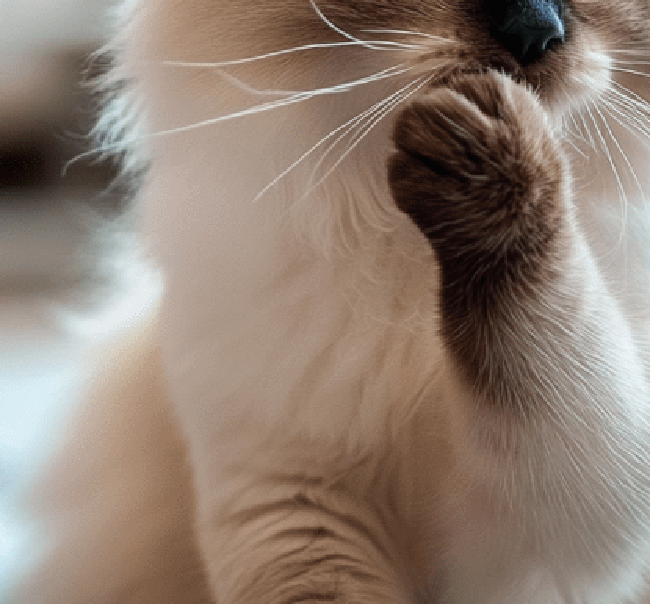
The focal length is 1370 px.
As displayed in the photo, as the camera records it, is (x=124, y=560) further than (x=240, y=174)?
Yes

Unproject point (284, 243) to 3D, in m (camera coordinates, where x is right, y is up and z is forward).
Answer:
(-0.03, 0.04, 0.99)

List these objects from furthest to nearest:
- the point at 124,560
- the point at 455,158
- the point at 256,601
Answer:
the point at 124,560, the point at 256,601, the point at 455,158

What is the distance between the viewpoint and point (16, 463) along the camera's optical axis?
6.70 ft

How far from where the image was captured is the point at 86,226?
421 centimetres

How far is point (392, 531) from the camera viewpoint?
1.01m

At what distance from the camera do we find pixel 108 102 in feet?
3.90

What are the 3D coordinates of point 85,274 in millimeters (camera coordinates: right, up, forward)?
(-662, 78, 3868)

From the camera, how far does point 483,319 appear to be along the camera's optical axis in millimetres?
840

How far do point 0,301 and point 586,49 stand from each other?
3.24m

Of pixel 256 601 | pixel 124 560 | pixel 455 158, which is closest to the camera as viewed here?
pixel 455 158

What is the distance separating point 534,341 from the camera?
2.77 feet

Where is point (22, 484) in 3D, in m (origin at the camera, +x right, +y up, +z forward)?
(-0.31, -0.19, 1.44)

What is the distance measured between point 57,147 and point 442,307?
372cm

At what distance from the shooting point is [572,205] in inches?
33.9

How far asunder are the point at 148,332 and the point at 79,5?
309 centimetres

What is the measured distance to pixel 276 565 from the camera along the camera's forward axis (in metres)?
0.98

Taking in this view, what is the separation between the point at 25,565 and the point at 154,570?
6.8 inches

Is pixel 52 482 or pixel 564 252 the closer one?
pixel 564 252

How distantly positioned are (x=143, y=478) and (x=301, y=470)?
313mm

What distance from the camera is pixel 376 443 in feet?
3.20

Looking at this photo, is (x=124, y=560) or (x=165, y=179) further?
(x=124, y=560)

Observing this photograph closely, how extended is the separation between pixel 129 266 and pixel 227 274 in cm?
45
